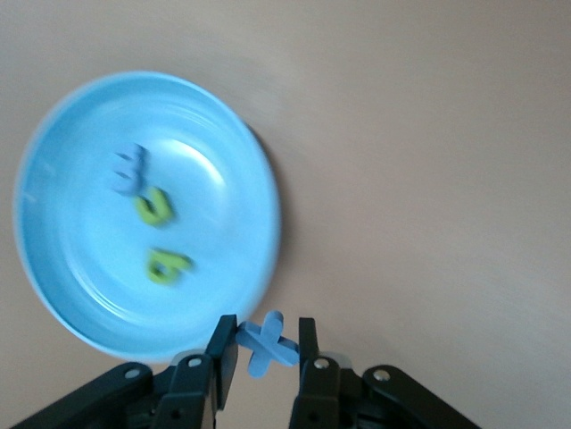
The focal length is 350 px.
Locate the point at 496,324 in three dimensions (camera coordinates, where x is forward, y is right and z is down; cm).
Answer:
(22.6, 13.7, 7.0)

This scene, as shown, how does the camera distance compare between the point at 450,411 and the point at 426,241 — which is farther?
the point at 426,241

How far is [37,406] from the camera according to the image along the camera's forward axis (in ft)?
0.95

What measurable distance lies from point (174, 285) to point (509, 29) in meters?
0.28

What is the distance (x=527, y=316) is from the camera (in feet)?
0.73

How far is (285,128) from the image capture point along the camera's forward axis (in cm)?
24.4

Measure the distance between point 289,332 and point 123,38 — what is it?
0.26 meters

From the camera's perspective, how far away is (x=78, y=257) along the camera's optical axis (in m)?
0.27

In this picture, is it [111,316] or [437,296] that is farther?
[111,316]

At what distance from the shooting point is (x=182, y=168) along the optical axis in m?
0.25

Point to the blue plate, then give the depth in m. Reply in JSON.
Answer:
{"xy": [144, 215], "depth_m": 0.253}

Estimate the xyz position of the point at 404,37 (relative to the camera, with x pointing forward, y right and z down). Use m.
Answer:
(0.229, 0.077, -0.120)

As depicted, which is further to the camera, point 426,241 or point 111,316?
point 111,316

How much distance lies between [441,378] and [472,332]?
38 millimetres

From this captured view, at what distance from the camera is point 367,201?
23.7 centimetres

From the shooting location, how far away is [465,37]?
0.22m

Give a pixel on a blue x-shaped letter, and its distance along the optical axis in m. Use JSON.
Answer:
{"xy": [267, 341], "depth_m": 0.154}

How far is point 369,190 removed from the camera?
0.24 m

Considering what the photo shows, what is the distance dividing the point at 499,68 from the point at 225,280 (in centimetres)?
22.9
